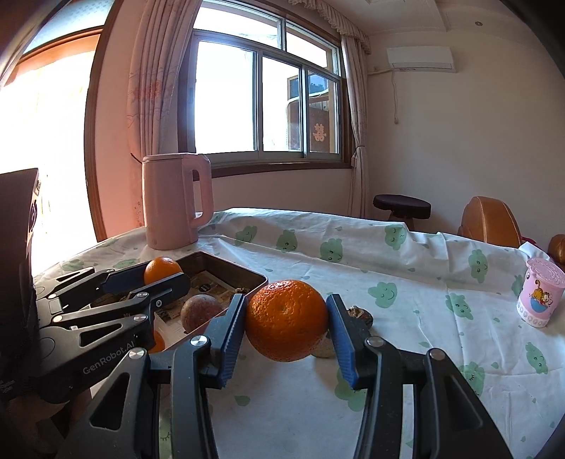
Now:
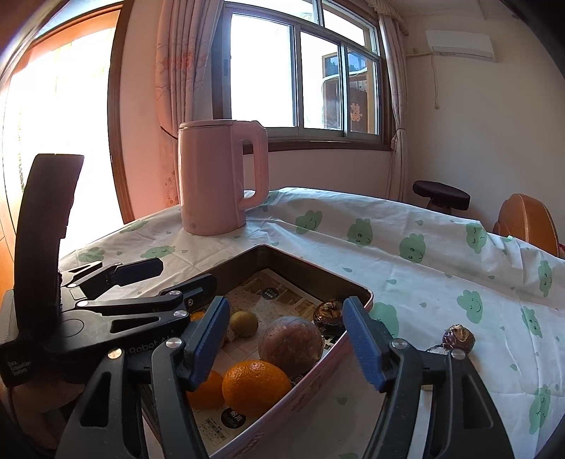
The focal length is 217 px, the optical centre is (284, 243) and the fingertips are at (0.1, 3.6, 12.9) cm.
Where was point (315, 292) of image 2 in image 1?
[236, 285]
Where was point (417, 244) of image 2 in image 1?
[335, 247]
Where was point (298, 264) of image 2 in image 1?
[228, 266]
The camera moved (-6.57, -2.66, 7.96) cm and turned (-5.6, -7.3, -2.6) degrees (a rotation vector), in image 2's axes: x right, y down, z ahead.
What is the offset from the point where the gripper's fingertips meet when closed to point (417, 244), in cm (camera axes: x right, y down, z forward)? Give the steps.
Same point in image 1: (335, 247)
Lens distortion: too large to triangulate
Depth ~ 29.3 cm
Right of the camera ~ 20.7 cm
Down from the camera ~ 0.2 cm
From the fingertips = (right, down, depth) - fingertips = (20.7, 0.2, 29.3) - (0.1, 3.6, 12.9) = (20.6, -3.4, 16.4) cm
If I closed now, would that point be between the fingertips? no
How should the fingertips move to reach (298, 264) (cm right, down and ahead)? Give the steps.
Same point in image 1: (228, 266)
Lens distortion: too large to triangulate
Depth ~ 23.6 cm
Right of the camera = (x - centre x) * depth / focal length = (298 - 284) * 23.6 / 217 = 1.5 cm
Down from the camera = (y - centre y) * depth / focal length = (264 - 243) * 23.6 / 217 = 2.3 cm
From the fingertips = (right, down, depth) - fingertips = (1.5, 2.3, 23.6) - (0.1, 3.6, 12.9) = (1.4, -1.3, 10.7) cm
If I closed now, would that point be between the fingertips? no
